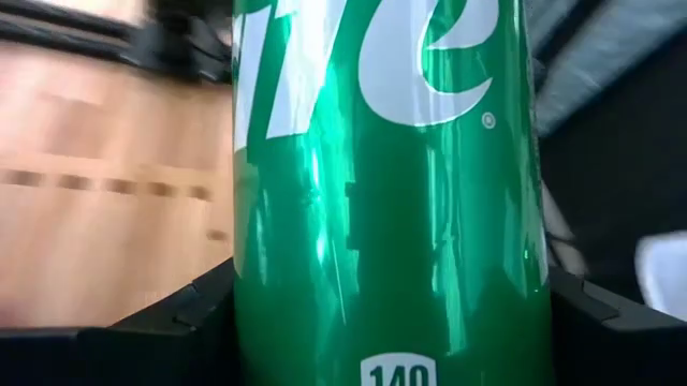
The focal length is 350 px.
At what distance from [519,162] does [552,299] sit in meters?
0.028

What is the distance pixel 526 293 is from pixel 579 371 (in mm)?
18

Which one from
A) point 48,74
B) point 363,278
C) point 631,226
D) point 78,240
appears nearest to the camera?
point 363,278

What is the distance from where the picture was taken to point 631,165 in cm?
162.2

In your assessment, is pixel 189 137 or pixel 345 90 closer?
pixel 345 90

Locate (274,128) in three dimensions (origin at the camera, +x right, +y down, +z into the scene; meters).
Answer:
(-0.013, -0.013, 0.064)

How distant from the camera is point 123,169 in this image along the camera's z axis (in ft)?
0.819

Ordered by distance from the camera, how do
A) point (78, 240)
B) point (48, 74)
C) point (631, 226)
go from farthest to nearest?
point (631, 226), point (48, 74), point (78, 240)

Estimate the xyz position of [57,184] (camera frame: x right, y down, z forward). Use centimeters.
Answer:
(-19.0, -0.7, 22.7)

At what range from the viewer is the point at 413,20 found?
0.061 meters

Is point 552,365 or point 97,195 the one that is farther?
point 97,195

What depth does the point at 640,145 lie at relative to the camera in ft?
5.239

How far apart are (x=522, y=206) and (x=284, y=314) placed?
0.150ft

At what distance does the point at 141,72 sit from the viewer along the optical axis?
522 mm

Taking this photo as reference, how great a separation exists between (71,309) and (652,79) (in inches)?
84.22

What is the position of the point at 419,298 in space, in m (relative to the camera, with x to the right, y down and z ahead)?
(0.012, 0.016, 0.054)

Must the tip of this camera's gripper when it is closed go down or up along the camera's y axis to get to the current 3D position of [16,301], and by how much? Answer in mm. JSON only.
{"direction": "down", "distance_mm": 38}

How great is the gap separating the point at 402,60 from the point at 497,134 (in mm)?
21

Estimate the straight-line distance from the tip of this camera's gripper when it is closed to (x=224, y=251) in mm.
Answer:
166

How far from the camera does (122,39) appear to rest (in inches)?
21.08

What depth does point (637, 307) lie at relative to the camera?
0.063 metres

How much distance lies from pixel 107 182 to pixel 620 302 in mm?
281

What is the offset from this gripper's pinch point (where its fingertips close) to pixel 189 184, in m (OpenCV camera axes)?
(-0.128, -0.027, 0.153)

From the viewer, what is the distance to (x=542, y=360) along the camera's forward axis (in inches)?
2.40

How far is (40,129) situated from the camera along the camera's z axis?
0.417m

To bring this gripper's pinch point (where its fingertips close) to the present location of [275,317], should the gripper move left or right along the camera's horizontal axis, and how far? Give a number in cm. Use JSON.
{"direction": "left", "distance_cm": 2.2}
